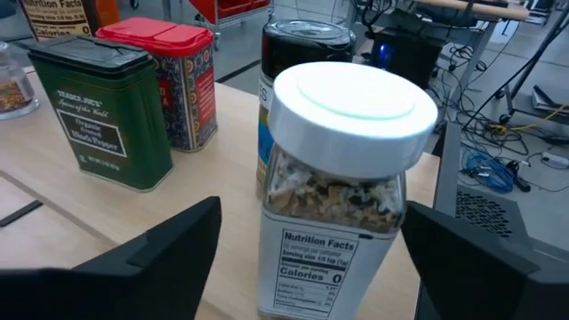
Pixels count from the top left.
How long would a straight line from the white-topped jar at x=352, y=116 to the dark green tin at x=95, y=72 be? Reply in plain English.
Best guess: 0.135 meters.
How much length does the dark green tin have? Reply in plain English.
That's around 0.096 meters.
